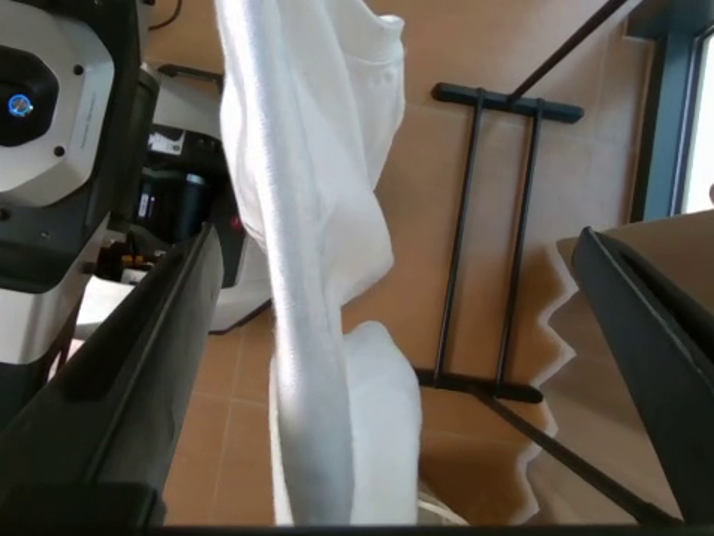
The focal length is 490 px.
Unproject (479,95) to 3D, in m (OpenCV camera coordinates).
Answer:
(0.318, -0.447, 1.238)

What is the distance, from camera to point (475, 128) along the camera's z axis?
1.25 metres

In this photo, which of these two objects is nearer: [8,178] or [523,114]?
[8,178]

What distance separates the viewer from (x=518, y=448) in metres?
1.29

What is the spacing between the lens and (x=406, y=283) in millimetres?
1256

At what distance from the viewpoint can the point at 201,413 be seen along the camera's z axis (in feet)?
4.08

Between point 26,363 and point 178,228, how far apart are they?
69.3 cm

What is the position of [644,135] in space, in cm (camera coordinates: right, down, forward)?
(76.6, -35.4, 126.6)

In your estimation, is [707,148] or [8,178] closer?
[8,178]

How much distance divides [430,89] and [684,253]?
710 millimetres

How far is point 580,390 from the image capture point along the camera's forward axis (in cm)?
114.1

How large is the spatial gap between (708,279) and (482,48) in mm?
792

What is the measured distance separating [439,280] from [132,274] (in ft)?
2.38

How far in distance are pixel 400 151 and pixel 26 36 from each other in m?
0.99

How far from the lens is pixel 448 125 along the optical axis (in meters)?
1.25

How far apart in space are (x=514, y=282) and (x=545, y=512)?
1.885 ft

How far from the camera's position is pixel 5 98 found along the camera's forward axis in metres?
0.34

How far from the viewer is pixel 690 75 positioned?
1231 millimetres

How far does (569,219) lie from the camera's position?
1280mm

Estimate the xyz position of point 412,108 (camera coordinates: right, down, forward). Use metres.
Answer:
(0.145, -0.415, 1.251)

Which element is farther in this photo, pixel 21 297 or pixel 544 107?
pixel 544 107
